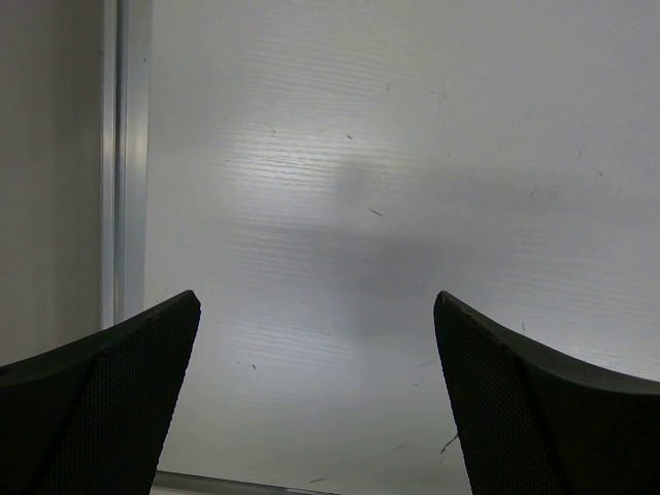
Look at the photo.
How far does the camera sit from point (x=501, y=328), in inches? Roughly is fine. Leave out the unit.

4

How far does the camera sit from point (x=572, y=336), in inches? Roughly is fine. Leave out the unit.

12

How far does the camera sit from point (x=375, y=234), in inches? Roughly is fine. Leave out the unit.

12

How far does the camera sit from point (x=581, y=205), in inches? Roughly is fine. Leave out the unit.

12

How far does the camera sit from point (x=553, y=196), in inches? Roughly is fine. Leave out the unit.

12

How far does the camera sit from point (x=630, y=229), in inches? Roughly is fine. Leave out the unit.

12

